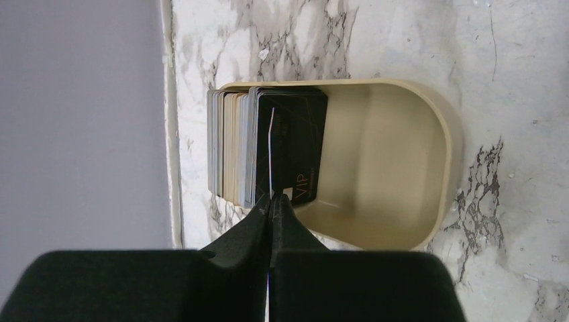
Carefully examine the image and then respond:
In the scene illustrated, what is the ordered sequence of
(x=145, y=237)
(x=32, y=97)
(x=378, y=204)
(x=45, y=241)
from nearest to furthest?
1. (x=378, y=204)
2. (x=32, y=97)
3. (x=45, y=241)
4. (x=145, y=237)

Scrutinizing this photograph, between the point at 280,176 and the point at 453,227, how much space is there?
0.373 ft

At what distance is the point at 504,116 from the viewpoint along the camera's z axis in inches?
6.05

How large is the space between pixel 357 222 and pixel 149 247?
332mm

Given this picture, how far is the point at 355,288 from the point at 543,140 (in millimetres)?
170

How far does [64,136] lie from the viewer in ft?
0.988

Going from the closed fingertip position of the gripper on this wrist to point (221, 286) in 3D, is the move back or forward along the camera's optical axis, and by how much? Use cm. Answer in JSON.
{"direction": "back", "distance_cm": 10.4}

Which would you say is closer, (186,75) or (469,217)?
(469,217)

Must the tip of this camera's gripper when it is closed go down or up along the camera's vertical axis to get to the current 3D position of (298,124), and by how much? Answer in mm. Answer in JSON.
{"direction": "up", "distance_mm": 46}

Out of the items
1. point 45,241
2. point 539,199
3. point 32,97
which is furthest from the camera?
point 45,241

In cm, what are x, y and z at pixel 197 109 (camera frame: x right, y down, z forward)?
(-10.2, -6.3, 33.1)

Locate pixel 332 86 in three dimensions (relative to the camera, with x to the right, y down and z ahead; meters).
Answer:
(0.032, -0.055, 0.207)

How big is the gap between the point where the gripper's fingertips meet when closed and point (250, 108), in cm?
6.3

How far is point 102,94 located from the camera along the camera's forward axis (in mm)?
321

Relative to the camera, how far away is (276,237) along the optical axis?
9.1 centimetres

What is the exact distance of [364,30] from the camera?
192mm

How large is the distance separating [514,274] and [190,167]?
328mm

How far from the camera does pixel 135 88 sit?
348 millimetres

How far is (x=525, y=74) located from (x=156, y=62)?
14.33 inches

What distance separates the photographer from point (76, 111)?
0.305m

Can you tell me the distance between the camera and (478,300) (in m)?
0.181

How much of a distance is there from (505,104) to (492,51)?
28mm

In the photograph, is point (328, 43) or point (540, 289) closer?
point (540, 289)

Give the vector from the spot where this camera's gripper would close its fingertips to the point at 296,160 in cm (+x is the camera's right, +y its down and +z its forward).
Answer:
(1.4, -2.1, 5.6)

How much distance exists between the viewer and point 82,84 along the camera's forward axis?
0.303 metres

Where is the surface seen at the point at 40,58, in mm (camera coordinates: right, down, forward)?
(-233, -100, 272)

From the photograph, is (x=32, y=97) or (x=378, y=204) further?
(x=32, y=97)
